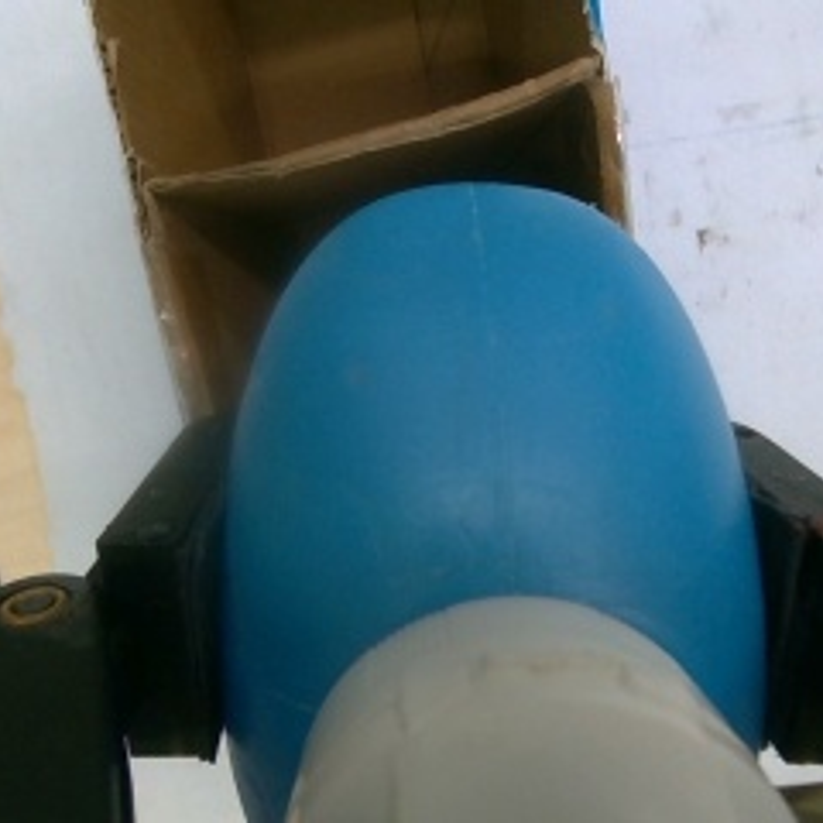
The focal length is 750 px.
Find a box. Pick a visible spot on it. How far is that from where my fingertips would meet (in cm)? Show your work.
Where the fingertips would meet: at (455, 463), depth ≈ 11.4 cm
Box: at (303, 108), depth ≈ 30.7 cm
Ahead = object depth - fingertip depth = 30.7 - 11.4 = 19.3 cm
Right of the fingertips ≈ -4.6 cm
Down from the fingertips ≈ -13.4 cm
Straight-line distance = sqrt(ahead^2 + right^2 + down^2) = sqrt(19.3^2 + (-4.6)^2 + (-13.4)^2) = 23.9 cm
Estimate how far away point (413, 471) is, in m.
0.071
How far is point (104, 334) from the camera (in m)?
0.334
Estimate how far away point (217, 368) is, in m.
0.179
